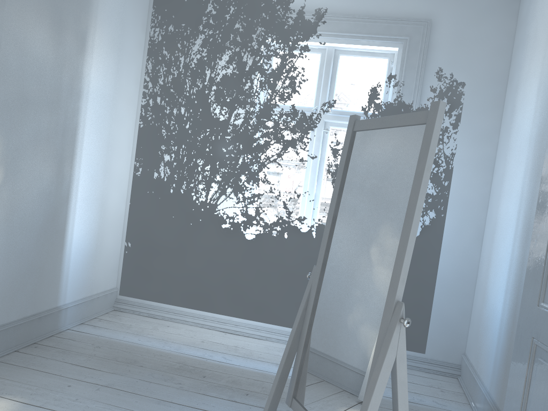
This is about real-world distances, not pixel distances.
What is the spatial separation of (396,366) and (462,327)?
7.66 ft

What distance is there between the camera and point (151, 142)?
335cm

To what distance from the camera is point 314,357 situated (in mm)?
1732

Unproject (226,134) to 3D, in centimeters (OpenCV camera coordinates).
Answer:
(-32, -55, 323)

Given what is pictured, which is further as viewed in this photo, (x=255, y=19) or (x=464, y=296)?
(x=464, y=296)

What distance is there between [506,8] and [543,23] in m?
0.73

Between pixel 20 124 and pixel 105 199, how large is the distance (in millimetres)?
1046

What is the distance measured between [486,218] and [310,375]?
2.23 metres

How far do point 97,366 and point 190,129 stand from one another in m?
1.63

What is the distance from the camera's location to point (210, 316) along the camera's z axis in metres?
3.84

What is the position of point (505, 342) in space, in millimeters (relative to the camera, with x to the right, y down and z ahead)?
(1254, 696, 2570)

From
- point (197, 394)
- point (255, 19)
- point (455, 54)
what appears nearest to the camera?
point (197, 394)

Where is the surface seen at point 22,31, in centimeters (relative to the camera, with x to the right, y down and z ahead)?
(-139, -101, 262)

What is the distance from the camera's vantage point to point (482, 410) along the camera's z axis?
2.76 metres

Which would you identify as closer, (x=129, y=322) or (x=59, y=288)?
(x=59, y=288)

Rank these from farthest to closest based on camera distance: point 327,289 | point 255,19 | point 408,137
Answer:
point 255,19 → point 327,289 → point 408,137

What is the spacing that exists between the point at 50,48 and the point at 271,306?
6.94 ft

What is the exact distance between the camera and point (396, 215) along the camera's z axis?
1.47 meters

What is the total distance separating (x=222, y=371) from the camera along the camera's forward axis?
297 cm

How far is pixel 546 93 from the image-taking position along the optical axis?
2483mm

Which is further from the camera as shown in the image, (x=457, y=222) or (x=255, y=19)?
(x=457, y=222)

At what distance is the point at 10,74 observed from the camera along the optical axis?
101 inches

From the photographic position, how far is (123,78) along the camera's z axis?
3.67m
